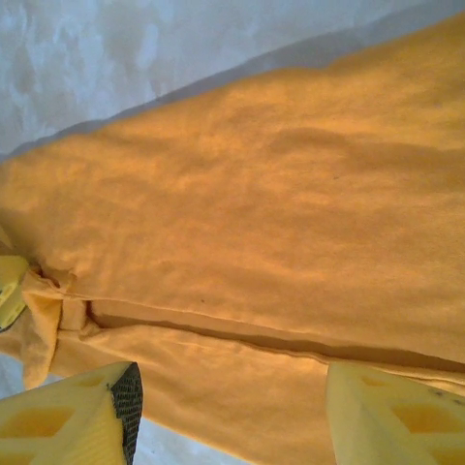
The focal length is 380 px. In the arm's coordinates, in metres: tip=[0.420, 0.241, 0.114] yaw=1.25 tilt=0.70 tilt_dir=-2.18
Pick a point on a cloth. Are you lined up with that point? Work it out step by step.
Cloth: pixel (246, 234)
Spot straight below the gripper: (372, 271)
Error right in the image ≈ -0.067 m
Error up in the image ≈ 0.006 m
Image right, in the arm's axes = (cos(yaw), sin(yaw)) = (cos(1.25), sin(1.25)) = (0.315, 0.949)
Image up, in the arm's axes = (-sin(yaw), cos(yaw)) = (-0.949, 0.315)
Move = error right × image right + error up × image up = -0.067 × (0.315, 0.949) + 0.006 × (-0.949, 0.315) = (-0.027, -0.062) m
New position = tip + move = (0.420, 0.241) + (-0.027, -0.062) = (0.393, 0.179) m
Distance to move = √((-0.027)² + (-0.062)²) = 0.068 m
Lined up (within 0.02 m)? 0.068 ≥ 0.02, so no
